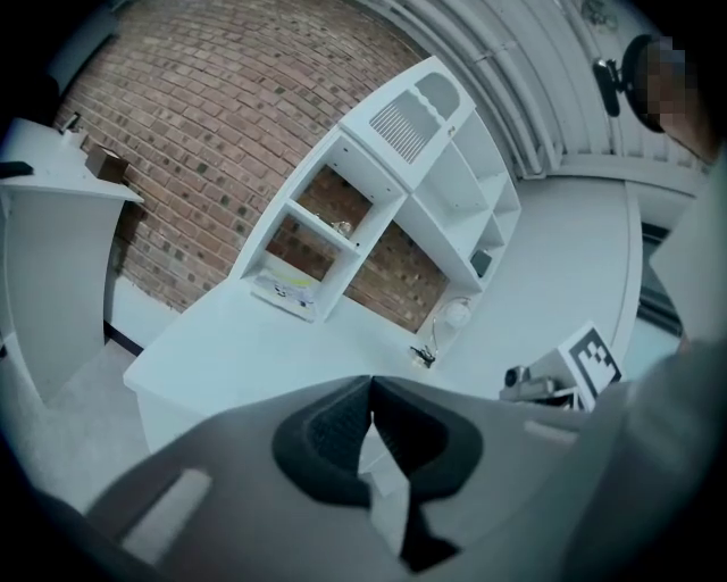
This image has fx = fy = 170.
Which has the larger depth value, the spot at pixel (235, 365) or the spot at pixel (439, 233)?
Out of the spot at pixel (235, 365) and the spot at pixel (439, 233), the one further from the camera is the spot at pixel (439, 233).
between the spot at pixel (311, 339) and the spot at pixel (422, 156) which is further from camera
Between the spot at pixel (311, 339) and the spot at pixel (422, 156), the greater distance from the camera belongs to the spot at pixel (422, 156).
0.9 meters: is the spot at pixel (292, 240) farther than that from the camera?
No.
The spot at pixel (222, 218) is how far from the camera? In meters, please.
Seen from the camera, the spot at pixel (222, 218) lies at a depth of 0.539 meters.
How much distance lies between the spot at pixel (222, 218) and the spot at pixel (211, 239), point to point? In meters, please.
A straight line from the spot at pixel (222, 218) to the spot at pixel (211, 239) would be 0.094 meters long.
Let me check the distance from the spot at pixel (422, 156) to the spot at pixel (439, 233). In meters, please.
As the crow flies, the spot at pixel (422, 156) to the spot at pixel (439, 233) is 0.289 meters.
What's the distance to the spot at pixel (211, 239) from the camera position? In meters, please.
The spot at pixel (211, 239) lies at roughly 0.543 meters from the camera.
